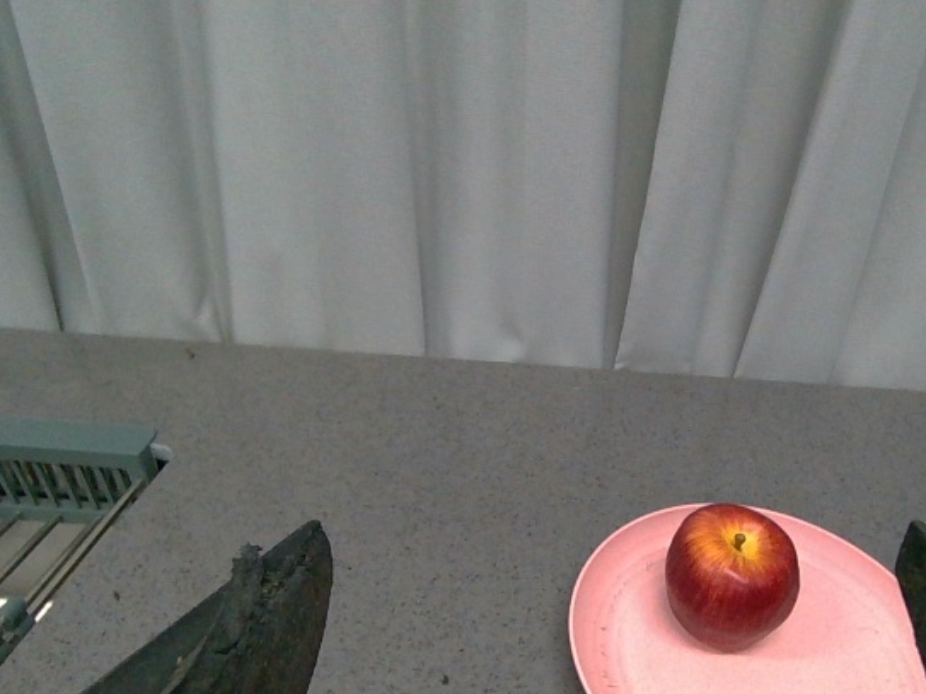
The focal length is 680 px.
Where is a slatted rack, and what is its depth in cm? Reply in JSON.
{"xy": [70, 473], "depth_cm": 56.4}
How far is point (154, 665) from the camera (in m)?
0.07
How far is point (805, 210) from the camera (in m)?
0.60
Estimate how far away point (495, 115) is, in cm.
58.6
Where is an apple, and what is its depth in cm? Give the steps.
Location: (734, 563)
Opposite edges: (732, 505), (732, 650)
Span in the image = 650 - 505 = 145 px
Actual span ≈ 8.4 cm
Distance from the camera = focal length × actual span / span in the image = 680 × 8.4 / 145 = 39.4 cm
